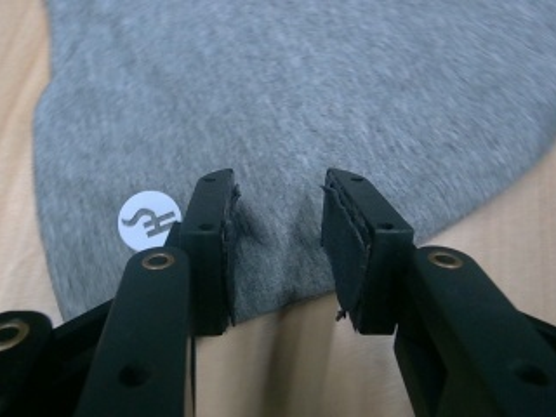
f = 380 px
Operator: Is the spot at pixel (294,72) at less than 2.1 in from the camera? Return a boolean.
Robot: False
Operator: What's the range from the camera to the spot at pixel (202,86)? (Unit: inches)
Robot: It's roughly 5.1 in from the lens.
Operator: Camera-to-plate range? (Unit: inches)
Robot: No plate in view, so I can't say.
